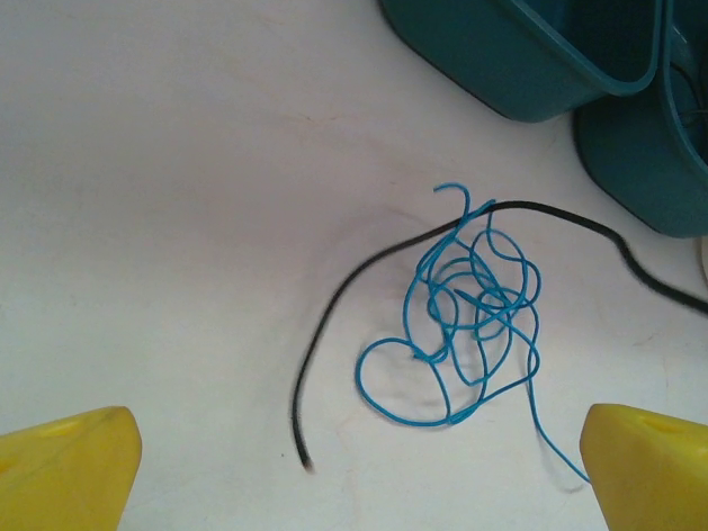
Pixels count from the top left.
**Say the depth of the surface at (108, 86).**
163 mm.

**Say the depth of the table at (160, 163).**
168 mm.

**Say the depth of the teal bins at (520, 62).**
218 mm.

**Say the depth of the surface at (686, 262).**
350 mm.

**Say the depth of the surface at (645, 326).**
307 mm.

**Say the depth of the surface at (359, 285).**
201 mm.

